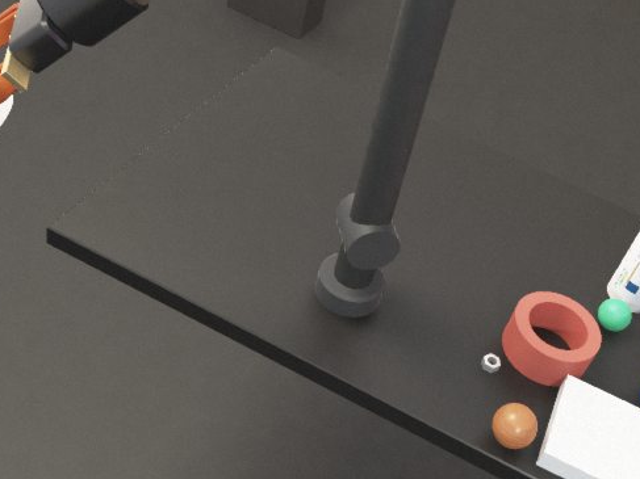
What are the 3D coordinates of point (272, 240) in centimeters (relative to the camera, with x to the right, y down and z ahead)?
(-5.9, 0.2, 109.5)

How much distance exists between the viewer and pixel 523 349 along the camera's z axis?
99.5cm

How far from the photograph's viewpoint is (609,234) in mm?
1239

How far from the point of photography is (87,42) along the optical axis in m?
0.717

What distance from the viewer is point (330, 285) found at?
1009mm

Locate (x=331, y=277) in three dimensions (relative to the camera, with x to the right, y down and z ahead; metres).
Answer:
(0.014, 0.045, 1.019)

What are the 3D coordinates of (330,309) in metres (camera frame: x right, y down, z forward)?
(0.013, 0.083, 1.021)

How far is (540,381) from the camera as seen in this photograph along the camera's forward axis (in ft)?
3.292

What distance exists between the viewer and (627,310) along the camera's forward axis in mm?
1068

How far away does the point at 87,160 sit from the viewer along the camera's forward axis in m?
2.298

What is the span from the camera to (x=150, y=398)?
1.815m

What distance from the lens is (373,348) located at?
0.999m
